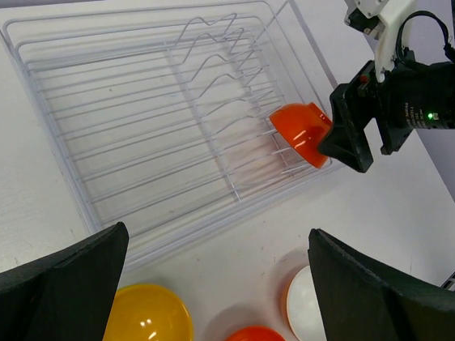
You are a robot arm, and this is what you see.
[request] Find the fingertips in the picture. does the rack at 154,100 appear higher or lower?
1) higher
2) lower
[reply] 1)
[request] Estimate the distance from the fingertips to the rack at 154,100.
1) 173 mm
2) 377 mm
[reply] 2)
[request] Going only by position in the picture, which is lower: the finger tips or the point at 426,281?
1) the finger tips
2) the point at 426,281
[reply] 2)
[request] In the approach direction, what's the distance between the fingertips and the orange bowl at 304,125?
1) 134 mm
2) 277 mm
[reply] 2)
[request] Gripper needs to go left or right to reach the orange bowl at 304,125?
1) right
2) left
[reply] 1)
